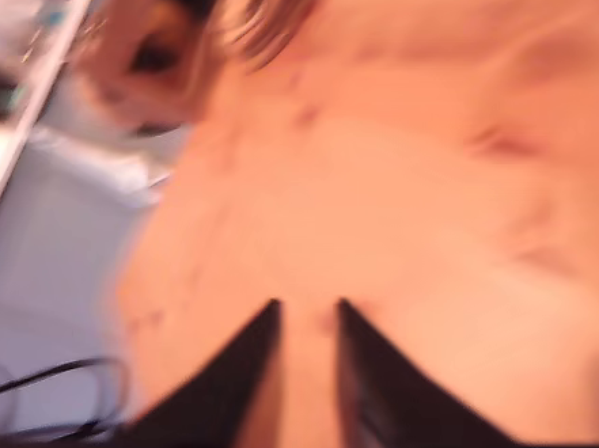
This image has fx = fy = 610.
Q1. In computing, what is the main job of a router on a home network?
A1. It passes data between the devices on the home network and the internet.

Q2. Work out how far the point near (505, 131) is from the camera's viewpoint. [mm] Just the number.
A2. 323

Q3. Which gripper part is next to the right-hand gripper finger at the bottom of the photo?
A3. The left-hand gripper finger is next to it, with a narrow gap between their tips.

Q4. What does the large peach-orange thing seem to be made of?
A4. It seems to be made of a soft, creased material such as cloth, though the blur makes it hard to be certain.

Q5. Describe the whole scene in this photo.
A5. A blurry close view shows a broad peach-orange expanse with some darker marks and creases, filling most of the picture. Two dark, pointed gripper fingers reach in from the bottom edge. A greyish-blue area on the left holds a thin black cord and a whitish object, and there is a reddish-brown shape near the top left.

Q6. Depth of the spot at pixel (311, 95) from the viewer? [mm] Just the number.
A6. 545

